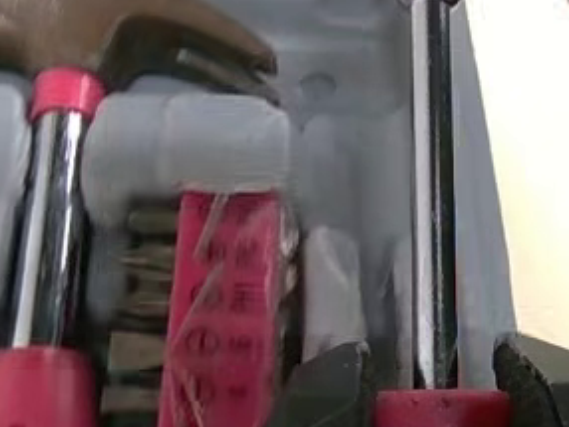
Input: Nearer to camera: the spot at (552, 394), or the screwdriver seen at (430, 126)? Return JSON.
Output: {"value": "spot at (552, 394)"}
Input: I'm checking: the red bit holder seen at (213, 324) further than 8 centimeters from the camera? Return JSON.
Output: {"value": true}
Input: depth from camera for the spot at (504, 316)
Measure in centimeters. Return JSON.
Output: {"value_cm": 12.3}
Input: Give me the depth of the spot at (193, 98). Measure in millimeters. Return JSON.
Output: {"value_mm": 147}
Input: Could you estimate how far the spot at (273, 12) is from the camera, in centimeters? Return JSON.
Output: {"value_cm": 16.4}
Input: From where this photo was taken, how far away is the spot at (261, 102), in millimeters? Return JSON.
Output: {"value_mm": 146}
